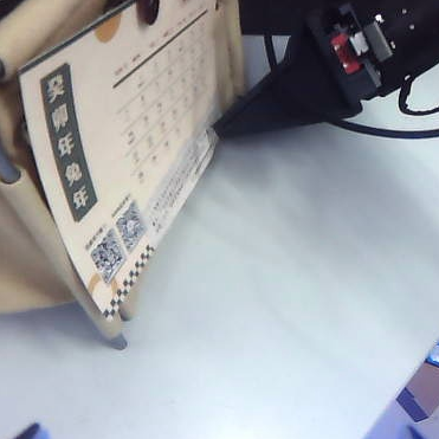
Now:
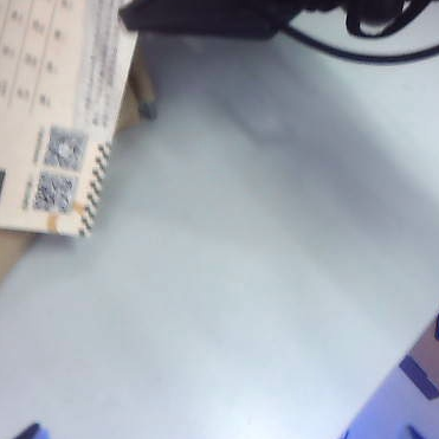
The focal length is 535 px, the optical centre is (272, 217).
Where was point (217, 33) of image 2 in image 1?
moved
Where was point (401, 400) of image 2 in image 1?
[388, 421]
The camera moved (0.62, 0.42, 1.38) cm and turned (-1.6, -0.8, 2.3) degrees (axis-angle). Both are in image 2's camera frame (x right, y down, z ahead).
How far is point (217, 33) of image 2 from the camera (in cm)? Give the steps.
Match in image 1: it moved, so can't triangulate
Depth by eye ≈ 26.7 cm
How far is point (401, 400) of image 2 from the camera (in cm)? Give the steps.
Match in image 1: (388, 421)
Lens distortion: small
Corrected for the turn = (388, 421) rotated by (1.6, 0.8, -2.3) degrees = (402, 400)
Parallax in x = 402 - 401 = 1 px, too small to triangulate
Depth by eye ≈ 107.0 cm
